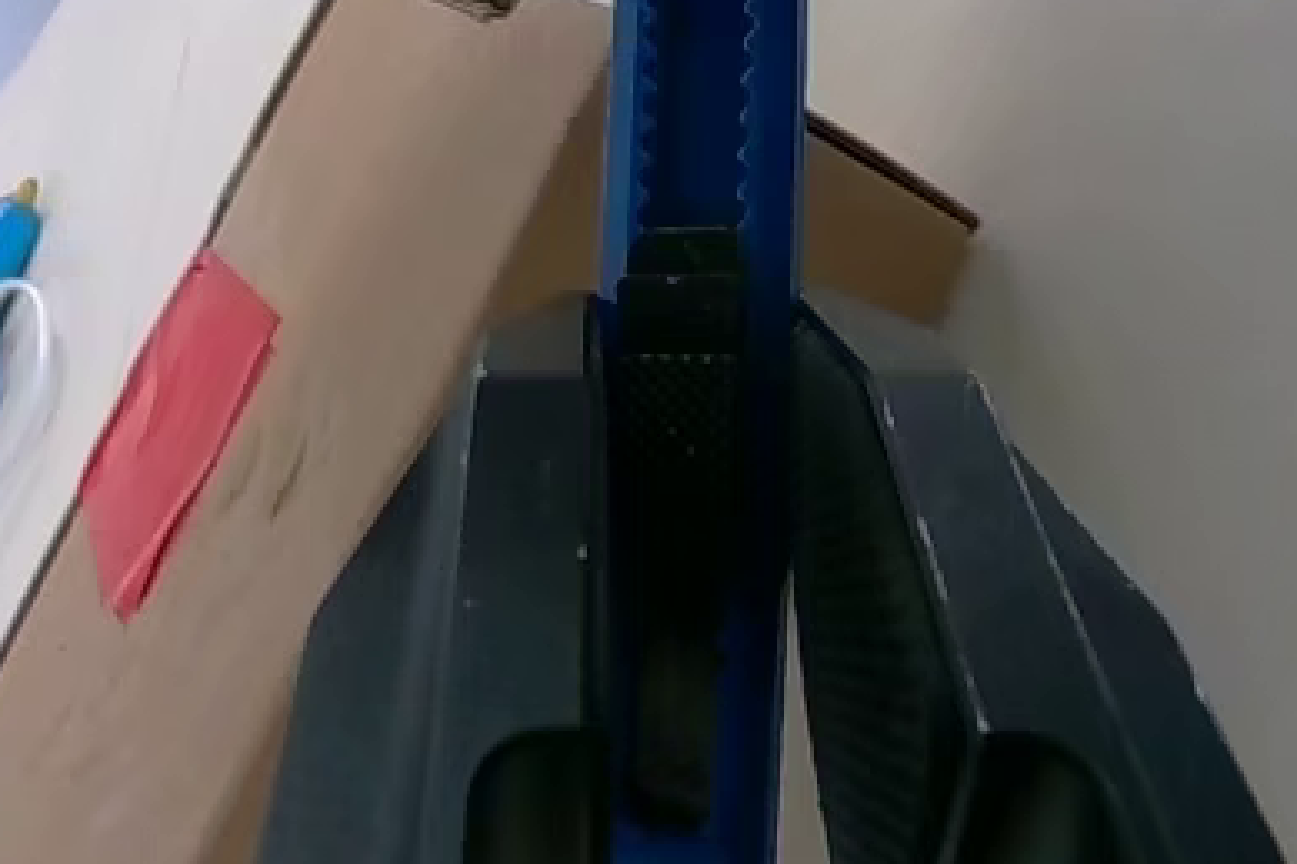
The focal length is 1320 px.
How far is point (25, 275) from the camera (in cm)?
61.0
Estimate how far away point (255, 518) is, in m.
0.16
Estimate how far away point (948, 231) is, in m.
0.18
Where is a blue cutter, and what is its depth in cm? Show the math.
Position in the image: (708, 88)
Edge pixels: (605, 230), (795, 240)
Size in pixels = sqrt((795 - 605)^2 + (240 - 230)^2) = 190 px
True size ≈ 1.4 cm
Distance = focal length * true size / size in pixels = 1320 * 1.4 / 190 = 9.7 cm
